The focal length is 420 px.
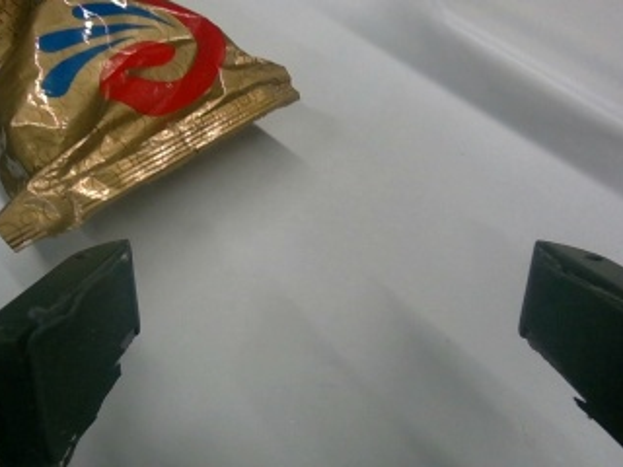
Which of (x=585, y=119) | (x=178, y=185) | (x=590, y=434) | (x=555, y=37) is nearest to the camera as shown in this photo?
(x=590, y=434)

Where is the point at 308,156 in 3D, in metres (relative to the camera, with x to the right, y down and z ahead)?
(-0.001, -0.029, 0.159)

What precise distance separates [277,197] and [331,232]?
0.076ft

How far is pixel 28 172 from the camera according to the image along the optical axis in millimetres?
113

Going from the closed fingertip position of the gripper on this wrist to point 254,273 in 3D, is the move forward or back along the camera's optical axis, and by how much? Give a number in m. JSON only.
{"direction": "forward", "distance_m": 0.023}

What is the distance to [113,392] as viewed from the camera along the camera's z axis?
11.7cm

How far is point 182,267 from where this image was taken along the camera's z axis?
136 millimetres

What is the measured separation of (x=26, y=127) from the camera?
0.12 m

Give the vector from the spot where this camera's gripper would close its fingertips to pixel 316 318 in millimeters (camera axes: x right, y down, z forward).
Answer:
(-2, 18, 18)

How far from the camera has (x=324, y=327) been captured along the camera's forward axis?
0.13 metres

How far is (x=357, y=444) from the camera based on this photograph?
115 millimetres

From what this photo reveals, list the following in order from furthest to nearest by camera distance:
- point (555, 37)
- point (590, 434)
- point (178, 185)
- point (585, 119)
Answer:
point (555, 37), point (585, 119), point (178, 185), point (590, 434)

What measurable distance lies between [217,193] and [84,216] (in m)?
0.05

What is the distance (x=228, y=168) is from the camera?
6.07 inches

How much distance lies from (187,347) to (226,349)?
12mm

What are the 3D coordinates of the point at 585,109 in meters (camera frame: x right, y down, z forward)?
(0.111, -0.050, 0.177)

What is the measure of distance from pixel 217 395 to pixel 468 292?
84mm

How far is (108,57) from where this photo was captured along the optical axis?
0.13 meters

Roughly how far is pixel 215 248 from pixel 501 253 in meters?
0.10

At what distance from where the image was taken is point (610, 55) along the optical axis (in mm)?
192

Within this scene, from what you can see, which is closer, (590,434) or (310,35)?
(590,434)

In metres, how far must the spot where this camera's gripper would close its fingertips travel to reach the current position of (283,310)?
0.03

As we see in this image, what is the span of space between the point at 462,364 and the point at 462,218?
0.165ft

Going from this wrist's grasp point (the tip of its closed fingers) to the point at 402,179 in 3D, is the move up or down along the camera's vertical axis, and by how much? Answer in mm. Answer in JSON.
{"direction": "up", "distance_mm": 28}

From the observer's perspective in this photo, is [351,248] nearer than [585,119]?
Yes

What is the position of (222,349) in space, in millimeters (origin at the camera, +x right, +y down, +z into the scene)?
(-26, 35, 125)

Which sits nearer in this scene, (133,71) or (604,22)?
(133,71)
